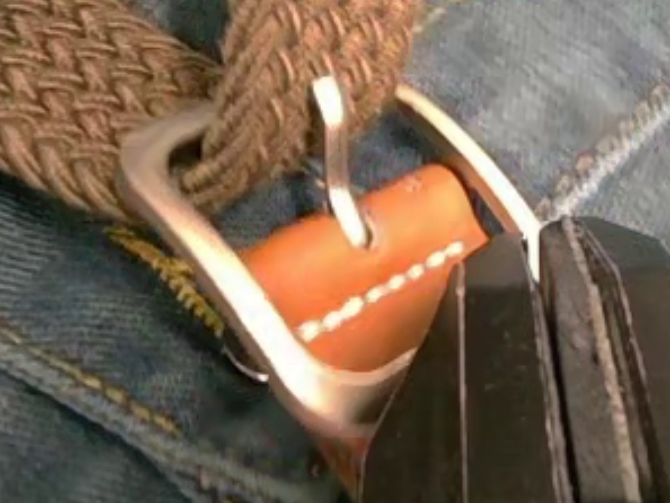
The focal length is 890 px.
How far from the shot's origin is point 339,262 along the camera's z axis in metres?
0.10

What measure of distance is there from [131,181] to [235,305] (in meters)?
0.02

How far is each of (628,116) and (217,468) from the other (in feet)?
0.23

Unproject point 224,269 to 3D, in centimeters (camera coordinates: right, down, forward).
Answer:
(-1.1, 0.2, 9.5)

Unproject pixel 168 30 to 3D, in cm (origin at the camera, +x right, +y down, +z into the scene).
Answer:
(-2.2, -3.0, 12.3)

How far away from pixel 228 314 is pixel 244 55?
2.7cm

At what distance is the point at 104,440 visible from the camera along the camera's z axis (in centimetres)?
10.9

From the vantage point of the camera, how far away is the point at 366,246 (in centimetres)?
9.8

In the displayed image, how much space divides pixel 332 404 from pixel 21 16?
6.3 cm

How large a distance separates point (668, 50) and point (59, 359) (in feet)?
0.30

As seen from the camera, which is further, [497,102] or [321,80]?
[497,102]

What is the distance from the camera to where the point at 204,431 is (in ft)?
0.35

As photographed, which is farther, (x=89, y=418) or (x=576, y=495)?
(x=89, y=418)

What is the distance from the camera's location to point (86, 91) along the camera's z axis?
10.9 centimetres

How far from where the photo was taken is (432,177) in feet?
0.34

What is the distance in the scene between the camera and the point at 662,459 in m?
0.06

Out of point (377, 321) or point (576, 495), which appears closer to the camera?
point (576, 495)

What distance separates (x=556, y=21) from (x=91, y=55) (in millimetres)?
64

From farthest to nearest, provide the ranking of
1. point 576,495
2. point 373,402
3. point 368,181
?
point 368,181 > point 373,402 > point 576,495

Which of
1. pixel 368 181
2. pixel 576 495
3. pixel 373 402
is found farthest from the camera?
pixel 368 181

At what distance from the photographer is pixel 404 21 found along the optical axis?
0.330ft

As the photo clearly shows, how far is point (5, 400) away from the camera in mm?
111

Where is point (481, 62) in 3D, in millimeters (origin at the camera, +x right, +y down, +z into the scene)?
(21, -27, 125)
